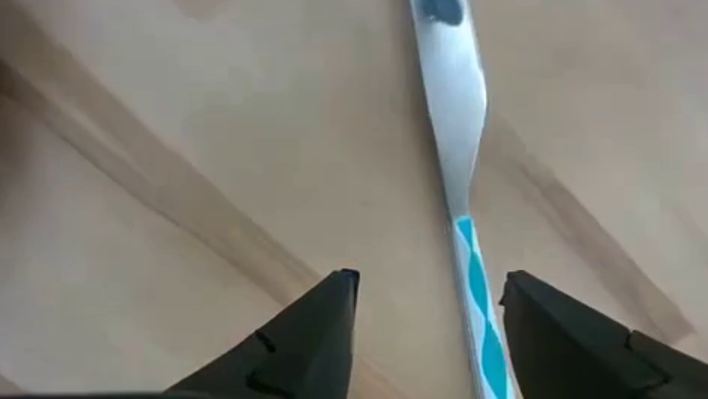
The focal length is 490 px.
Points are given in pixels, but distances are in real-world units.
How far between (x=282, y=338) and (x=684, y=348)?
0.518 ft

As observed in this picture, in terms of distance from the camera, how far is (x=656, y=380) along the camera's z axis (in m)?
0.057

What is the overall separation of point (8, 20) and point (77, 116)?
29 millimetres

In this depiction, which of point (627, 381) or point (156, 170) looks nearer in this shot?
point (627, 381)

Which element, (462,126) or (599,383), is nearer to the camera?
(599,383)

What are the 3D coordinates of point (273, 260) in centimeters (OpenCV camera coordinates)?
(-2.5, 1.9, 15.6)

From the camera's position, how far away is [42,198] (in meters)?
0.153

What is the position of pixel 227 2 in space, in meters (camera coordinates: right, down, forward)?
(-0.034, -0.054, 0.137)

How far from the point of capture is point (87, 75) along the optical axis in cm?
14.4

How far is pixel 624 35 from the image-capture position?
0.445 feet

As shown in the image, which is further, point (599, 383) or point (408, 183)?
point (408, 183)

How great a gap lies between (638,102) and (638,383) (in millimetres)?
110

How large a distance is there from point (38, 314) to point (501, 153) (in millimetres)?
156

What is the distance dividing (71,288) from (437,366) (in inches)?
4.79

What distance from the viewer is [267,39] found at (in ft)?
0.457

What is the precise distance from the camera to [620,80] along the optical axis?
0.139 meters

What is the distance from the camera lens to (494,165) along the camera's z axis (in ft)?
0.480

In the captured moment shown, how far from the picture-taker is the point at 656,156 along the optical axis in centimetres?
14.4

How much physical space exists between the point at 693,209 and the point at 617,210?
25mm

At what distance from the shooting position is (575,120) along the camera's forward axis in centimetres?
14.2

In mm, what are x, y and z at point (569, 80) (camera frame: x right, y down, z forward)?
(63, -35, 139)
